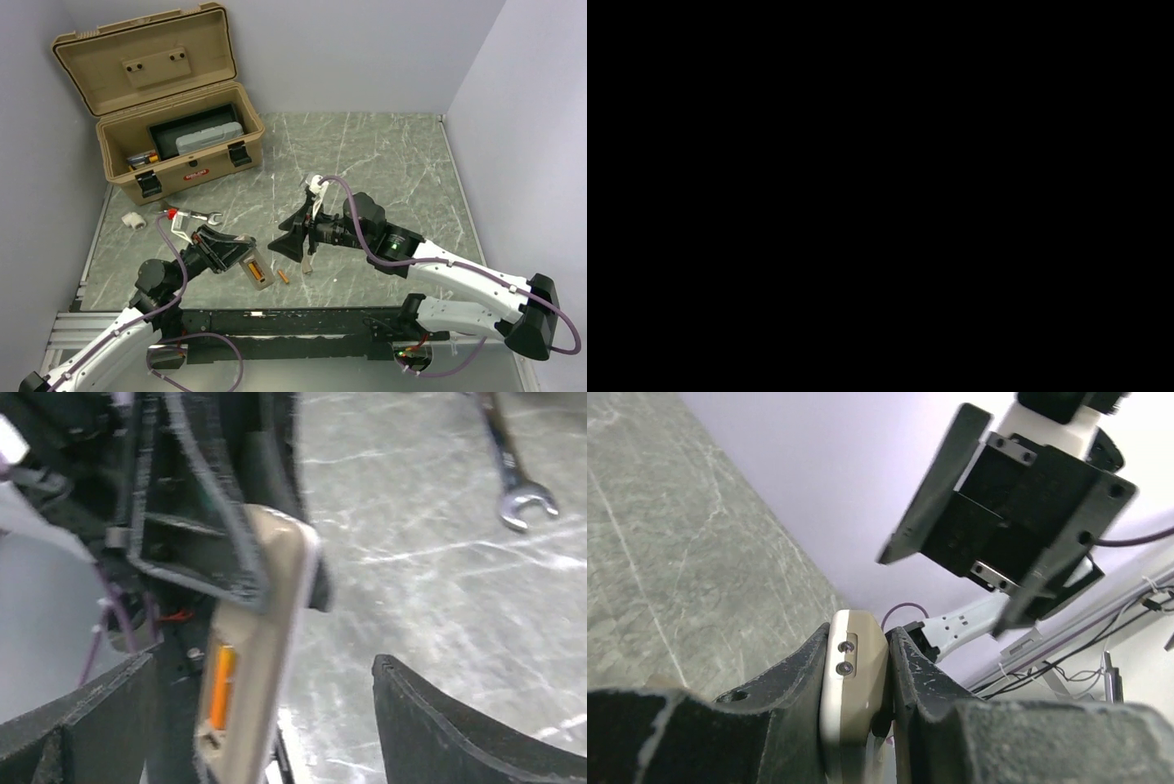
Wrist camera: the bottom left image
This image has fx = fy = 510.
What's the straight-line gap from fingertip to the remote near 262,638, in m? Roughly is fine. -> About 0.06 m from the remote near 262,638.
